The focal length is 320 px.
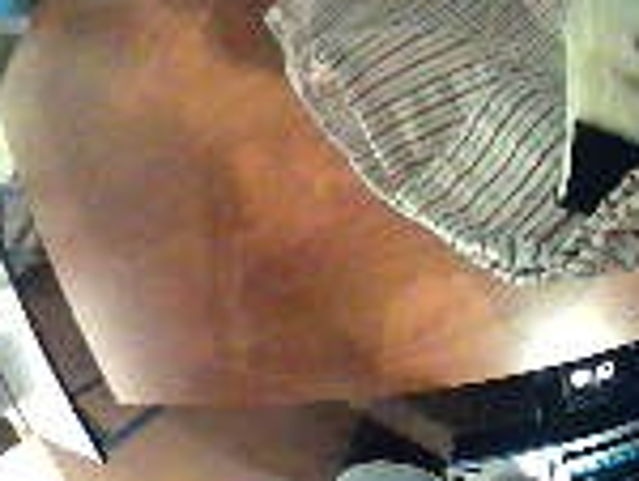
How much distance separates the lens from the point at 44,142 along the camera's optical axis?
339 mm

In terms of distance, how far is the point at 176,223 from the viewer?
28.8cm

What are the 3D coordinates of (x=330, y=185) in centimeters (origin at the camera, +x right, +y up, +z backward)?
(0.8, 4.0, -23.6)

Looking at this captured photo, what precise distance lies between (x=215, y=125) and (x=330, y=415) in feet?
3.903

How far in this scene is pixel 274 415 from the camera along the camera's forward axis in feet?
4.105

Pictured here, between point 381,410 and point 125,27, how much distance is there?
4.027 ft

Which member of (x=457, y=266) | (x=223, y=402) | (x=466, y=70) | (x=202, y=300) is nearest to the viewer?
(x=466, y=70)

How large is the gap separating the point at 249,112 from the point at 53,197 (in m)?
0.339

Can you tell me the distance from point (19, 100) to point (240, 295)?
0.487 meters

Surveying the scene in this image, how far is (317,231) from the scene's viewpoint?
247mm

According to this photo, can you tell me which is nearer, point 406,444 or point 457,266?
point 457,266

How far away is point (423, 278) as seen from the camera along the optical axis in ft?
0.749

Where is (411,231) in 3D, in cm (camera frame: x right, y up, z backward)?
(6.3, 0.7, -22.5)

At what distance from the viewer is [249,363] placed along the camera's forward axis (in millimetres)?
295

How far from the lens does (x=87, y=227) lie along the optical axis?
339 millimetres

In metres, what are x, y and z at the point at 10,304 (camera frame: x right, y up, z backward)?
(-0.757, -0.136, -0.538)

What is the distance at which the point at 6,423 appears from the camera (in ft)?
10.397

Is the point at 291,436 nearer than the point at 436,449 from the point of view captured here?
No

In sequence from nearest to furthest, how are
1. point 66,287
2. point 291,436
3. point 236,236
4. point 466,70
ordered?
point 466,70 < point 236,236 < point 66,287 < point 291,436

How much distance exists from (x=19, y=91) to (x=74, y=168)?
0.219 meters

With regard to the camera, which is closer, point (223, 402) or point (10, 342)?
point (223, 402)

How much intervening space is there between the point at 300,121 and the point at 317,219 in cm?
7.3

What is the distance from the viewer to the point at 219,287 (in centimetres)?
28.7
